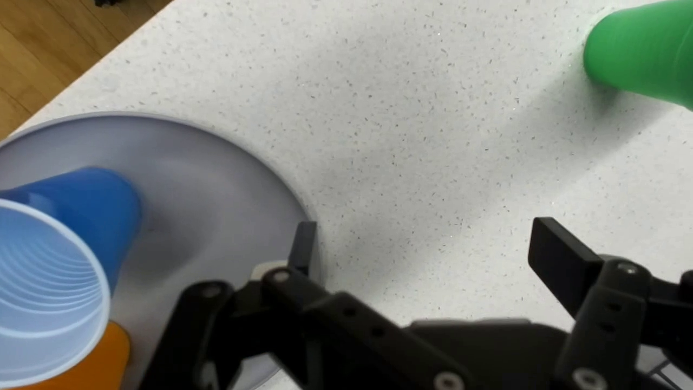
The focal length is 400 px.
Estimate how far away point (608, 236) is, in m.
0.400
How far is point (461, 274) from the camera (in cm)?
37.7
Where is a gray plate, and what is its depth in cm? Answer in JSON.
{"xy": [224, 214], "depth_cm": 30.1}
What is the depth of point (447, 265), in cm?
36.9
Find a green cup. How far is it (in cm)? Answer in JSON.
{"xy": [639, 46], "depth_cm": 26.7}
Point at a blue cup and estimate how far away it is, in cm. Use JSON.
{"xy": [71, 213], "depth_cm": 17.9}
